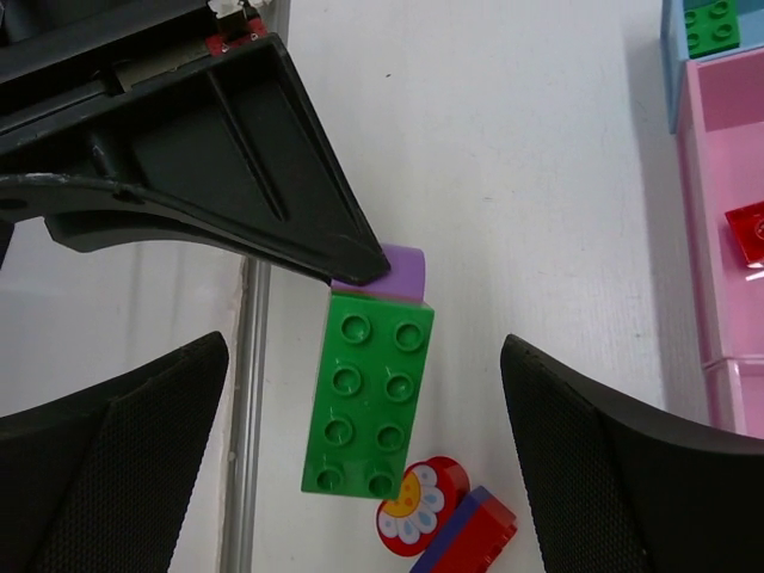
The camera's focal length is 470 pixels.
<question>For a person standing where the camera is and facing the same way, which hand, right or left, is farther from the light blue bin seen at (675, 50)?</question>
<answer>left</answer>
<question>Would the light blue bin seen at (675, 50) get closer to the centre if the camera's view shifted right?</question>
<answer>yes</answer>
